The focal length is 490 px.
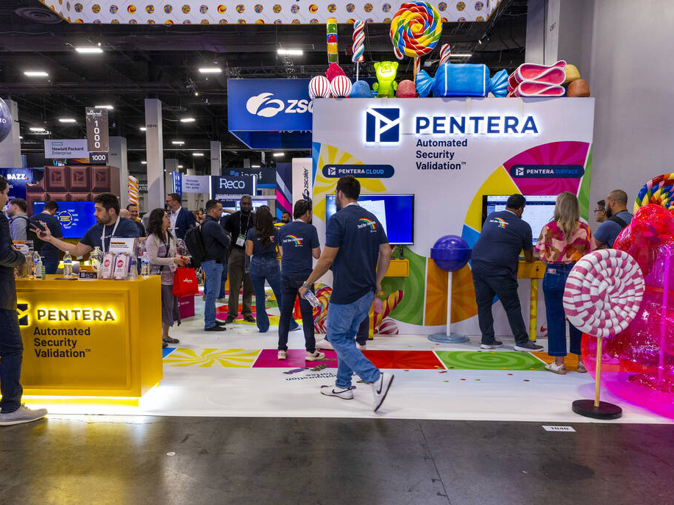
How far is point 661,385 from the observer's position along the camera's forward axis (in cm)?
349

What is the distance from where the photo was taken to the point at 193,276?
5.22m

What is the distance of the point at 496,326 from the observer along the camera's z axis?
5668 millimetres

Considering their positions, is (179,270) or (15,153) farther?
(15,153)

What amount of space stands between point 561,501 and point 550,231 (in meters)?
2.47

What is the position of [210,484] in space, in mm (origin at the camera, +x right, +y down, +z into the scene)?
(-627, 1153, 2420)

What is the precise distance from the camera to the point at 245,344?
17.3 feet

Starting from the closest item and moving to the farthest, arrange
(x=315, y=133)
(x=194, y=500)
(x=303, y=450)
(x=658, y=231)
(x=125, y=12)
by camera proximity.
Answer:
(x=194, y=500) → (x=303, y=450) → (x=658, y=231) → (x=315, y=133) → (x=125, y=12)

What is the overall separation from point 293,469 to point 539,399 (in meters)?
2.05

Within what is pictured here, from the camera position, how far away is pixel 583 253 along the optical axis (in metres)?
4.20

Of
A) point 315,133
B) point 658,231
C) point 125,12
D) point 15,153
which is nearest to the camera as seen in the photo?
point 658,231

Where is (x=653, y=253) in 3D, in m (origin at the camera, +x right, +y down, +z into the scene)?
(2.23, 0.01, 3.52)

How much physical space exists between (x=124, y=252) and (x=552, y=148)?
4.59m

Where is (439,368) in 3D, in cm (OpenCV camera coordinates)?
(91, 104, 439)

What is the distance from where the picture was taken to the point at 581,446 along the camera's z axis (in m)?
2.90

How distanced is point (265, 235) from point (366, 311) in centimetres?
212

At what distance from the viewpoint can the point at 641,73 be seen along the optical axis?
7741mm

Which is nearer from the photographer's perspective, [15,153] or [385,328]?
[385,328]

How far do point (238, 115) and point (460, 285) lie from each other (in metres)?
3.92

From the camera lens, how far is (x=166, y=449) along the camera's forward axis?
2.79m

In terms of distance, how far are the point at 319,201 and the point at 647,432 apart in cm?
363

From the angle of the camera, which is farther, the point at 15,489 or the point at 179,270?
the point at 179,270

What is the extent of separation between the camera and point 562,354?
435cm
